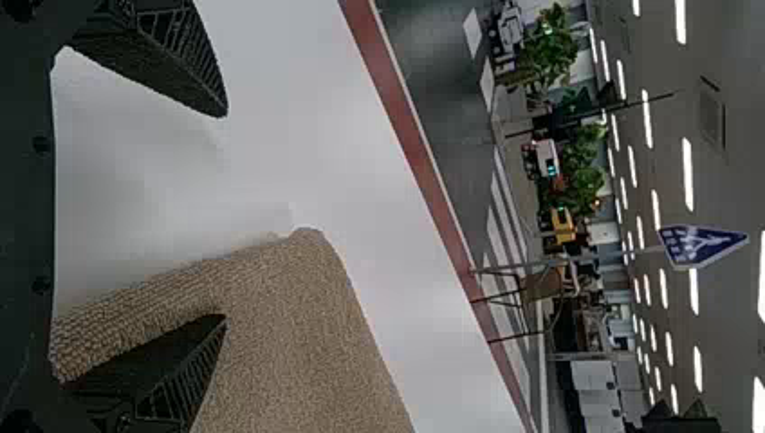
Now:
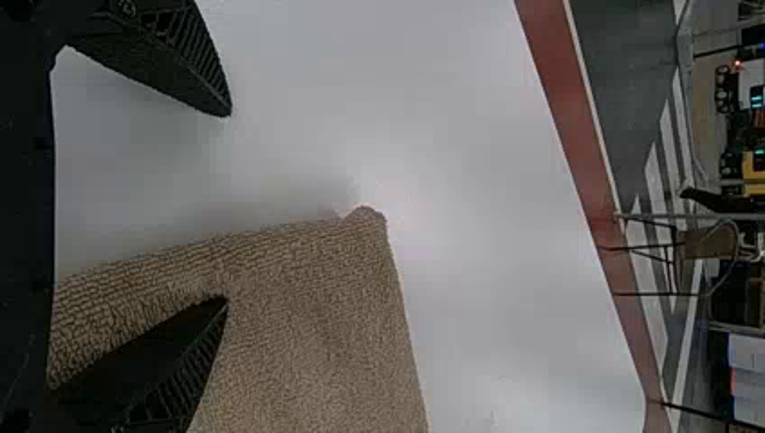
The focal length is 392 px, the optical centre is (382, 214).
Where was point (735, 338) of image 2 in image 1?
[575, 364]
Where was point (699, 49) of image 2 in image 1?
[507, 132]
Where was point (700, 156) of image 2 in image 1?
[524, 214]
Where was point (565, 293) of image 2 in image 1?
[450, 344]
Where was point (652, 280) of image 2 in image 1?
[508, 325]
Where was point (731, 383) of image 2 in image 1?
[580, 405]
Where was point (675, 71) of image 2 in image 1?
[494, 148]
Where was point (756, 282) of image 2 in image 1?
[578, 314]
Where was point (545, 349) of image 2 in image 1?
[442, 402]
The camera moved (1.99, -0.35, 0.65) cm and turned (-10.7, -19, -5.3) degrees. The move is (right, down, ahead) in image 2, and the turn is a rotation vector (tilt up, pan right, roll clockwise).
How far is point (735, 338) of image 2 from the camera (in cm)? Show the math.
Same point in image 1: (575, 364)
Lens distortion: small
Without the rotation = (575, 364) rotated by (10.7, 19, 5.3) degrees = (739, 337)
Shift in x = 739 - 735 = 4 px, too small to triangulate
Depth ≈ 602.6 cm
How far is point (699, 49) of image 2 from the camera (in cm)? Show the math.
Same point in image 1: (507, 132)
Lens distortion: small
Without the rotation = (507, 132) rotated by (10.7, 19, 5.3) degrees = (703, 48)
Shift in x = 703 - 699 = 4 px, too small to triangulate
Depth ≈ 541.6 cm
